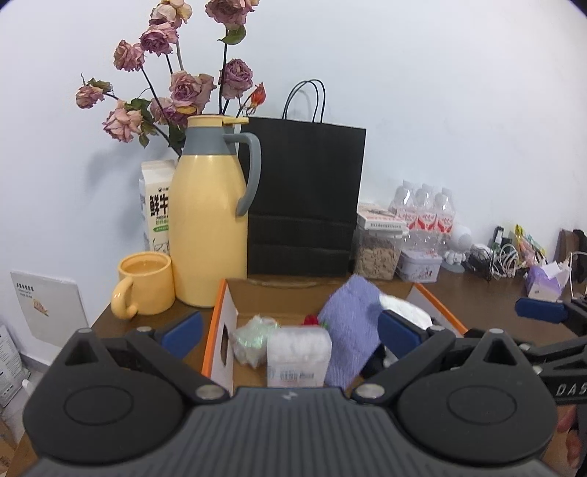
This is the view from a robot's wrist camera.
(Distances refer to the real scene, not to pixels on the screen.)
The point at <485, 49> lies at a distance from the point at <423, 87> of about 32 centimetres.
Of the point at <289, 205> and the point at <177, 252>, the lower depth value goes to the point at <177, 252>.
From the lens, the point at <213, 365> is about 25 centimetres away.
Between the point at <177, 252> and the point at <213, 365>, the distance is 23 centimetres.
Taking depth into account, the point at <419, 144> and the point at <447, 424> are 73 centimetres apart.
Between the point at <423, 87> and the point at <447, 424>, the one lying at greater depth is the point at <423, 87>.
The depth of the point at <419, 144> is 63 centimetres.
